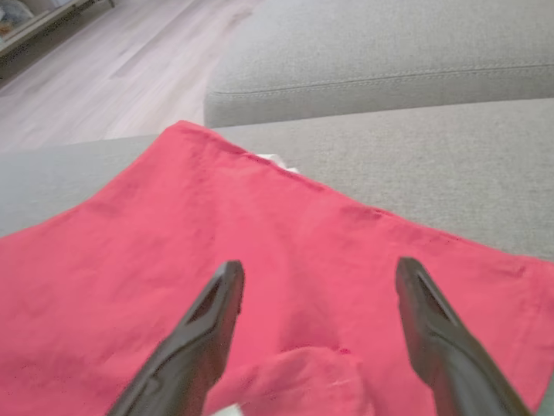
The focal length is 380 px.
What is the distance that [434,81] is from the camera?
42.7cm

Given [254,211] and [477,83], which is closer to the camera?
[254,211]

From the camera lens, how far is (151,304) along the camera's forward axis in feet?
0.68

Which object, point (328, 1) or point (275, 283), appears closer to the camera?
point (275, 283)

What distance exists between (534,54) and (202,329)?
0.46 meters

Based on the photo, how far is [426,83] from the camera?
43.1cm

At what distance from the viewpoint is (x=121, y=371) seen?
0.18m

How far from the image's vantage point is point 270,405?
0.14 metres

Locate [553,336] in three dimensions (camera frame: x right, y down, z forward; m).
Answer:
(0.113, 0.052, 0.140)

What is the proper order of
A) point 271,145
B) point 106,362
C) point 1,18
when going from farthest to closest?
point 1,18 > point 271,145 > point 106,362

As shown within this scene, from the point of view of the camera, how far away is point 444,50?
1.411 ft

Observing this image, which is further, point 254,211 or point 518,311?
point 254,211

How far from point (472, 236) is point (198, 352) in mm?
168

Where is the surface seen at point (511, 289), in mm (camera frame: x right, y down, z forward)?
(107, 37, 161)

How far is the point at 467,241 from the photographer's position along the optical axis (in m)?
0.18

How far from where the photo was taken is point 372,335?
0.545 ft

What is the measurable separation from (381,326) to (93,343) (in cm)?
14.4

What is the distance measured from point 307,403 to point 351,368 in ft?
0.07

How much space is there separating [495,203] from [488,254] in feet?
0.15

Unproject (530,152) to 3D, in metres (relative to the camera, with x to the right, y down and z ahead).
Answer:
(0.165, -0.037, 0.235)

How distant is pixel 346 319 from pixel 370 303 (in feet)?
0.05

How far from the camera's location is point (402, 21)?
480 millimetres

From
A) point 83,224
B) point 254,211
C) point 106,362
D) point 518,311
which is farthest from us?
point 83,224
